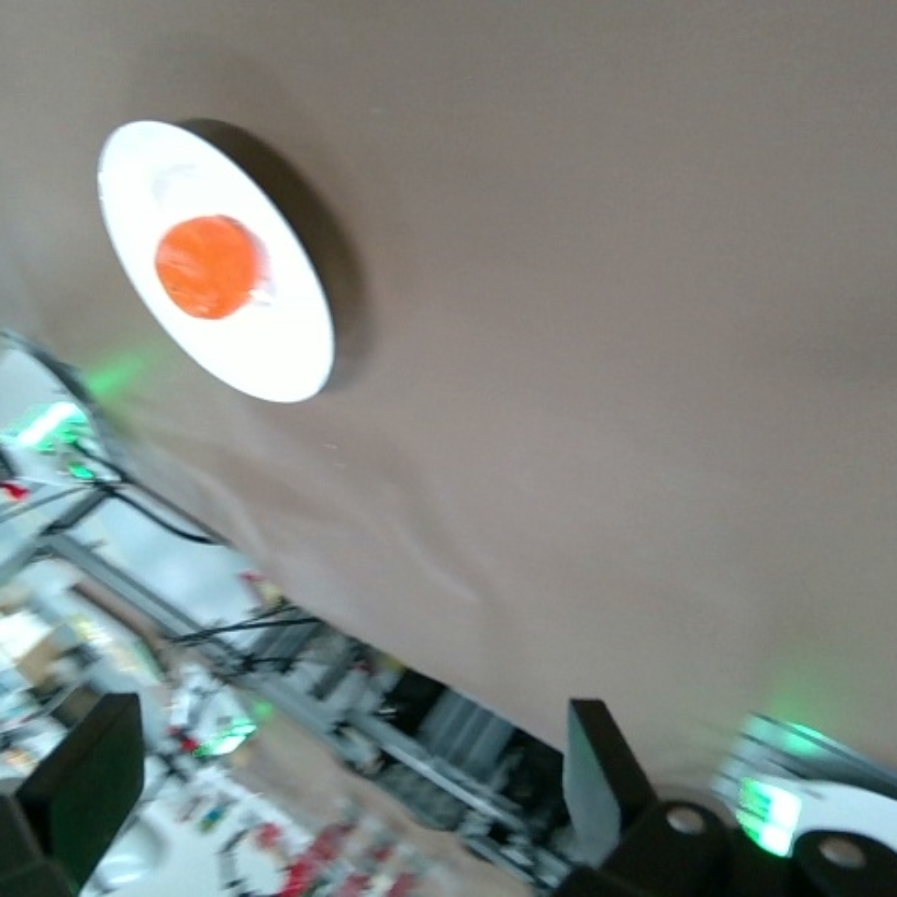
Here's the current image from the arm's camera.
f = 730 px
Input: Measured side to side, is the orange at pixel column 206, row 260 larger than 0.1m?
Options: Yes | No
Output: No
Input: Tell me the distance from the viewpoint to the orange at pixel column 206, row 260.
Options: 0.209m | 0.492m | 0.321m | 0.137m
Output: 0.492m
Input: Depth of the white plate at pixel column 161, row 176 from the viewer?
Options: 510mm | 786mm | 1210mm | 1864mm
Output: 510mm
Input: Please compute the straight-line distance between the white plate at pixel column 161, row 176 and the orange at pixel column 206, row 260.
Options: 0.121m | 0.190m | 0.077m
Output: 0.077m
